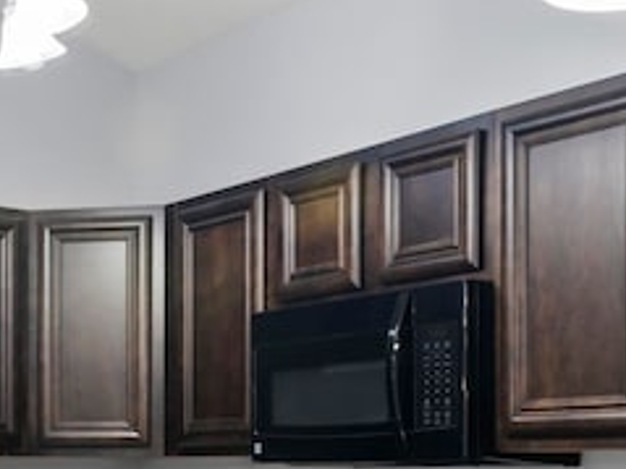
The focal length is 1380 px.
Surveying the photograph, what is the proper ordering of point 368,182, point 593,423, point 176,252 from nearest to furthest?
point 593,423, point 368,182, point 176,252

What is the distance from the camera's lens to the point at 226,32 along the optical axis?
425cm

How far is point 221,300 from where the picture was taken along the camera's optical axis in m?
3.76

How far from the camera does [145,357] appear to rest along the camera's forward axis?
391 cm

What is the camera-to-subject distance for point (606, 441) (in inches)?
109

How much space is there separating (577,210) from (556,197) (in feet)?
0.21

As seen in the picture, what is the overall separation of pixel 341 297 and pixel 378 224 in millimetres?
208

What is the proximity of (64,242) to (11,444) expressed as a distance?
597mm

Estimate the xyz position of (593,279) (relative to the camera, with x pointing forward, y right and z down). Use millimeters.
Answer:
(2831, 546, 91)

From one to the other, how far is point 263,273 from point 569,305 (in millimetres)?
997

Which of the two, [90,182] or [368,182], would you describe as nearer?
[368,182]

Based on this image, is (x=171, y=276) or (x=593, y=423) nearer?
(x=593, y=423)

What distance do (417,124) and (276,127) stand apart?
57 cm

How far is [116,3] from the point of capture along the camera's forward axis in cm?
424

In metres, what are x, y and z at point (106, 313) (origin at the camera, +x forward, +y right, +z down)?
(3.92, -0.59, 0.22)

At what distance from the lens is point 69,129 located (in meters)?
4.41

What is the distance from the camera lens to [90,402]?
12.7 ft

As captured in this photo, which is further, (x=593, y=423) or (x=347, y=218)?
(x=347, y=218)

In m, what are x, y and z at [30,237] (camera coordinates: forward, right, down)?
(3.92, -0.81, 0.00)

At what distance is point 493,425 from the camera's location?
9.87ft

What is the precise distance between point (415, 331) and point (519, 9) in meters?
0.84

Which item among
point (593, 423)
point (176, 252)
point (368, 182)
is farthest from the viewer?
point (176, 252)

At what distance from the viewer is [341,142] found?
3829 millimetres
